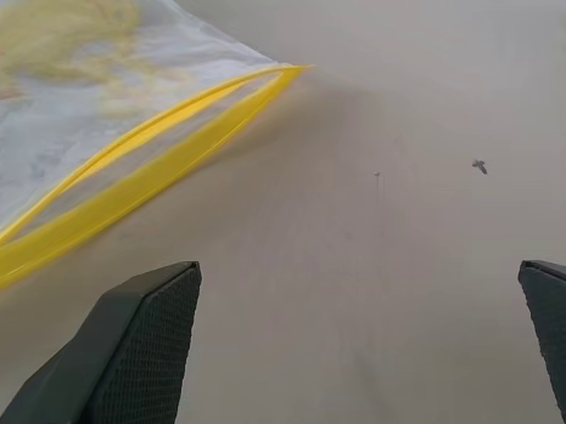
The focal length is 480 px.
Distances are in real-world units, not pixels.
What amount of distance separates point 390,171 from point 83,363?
0.14m

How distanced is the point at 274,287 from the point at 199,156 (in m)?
0.06

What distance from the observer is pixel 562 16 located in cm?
31.7

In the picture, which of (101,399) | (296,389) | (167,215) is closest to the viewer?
(101,399)

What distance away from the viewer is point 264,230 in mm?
154

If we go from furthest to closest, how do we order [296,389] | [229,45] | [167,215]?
[229,45] → [167,215] → [296,389]

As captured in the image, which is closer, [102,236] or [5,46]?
[102,236]

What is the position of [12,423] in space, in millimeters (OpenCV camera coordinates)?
(-32, 25, 58)

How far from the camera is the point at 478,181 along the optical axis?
18.5 centimetres

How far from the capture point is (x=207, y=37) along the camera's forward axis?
0.703 feet

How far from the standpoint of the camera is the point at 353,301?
14.0cm

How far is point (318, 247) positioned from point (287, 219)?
0.047 ft

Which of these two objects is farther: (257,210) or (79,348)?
(257,210)

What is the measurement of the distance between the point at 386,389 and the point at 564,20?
0.30 meters

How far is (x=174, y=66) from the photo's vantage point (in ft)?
0.65

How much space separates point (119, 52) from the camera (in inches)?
7.84

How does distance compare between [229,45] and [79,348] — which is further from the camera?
[229,45]

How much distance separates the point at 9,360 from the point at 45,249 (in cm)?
3.2

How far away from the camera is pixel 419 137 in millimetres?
199

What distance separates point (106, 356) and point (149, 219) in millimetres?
88

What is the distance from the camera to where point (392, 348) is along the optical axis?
0.425 feet

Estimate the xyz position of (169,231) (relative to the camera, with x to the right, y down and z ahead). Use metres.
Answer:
(-0.034, 0.006, 0.147)

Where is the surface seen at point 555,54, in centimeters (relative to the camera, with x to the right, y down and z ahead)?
(16.0, -9.4, 27.5)
